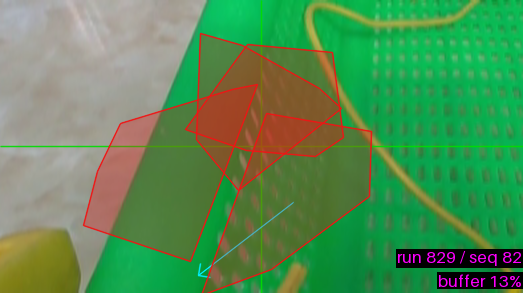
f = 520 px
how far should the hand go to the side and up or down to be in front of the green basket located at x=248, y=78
Adjust 2.4 centimetres left and 0.7 centimetres up.
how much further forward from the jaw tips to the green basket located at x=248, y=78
Around 5.7 centimetres forward.
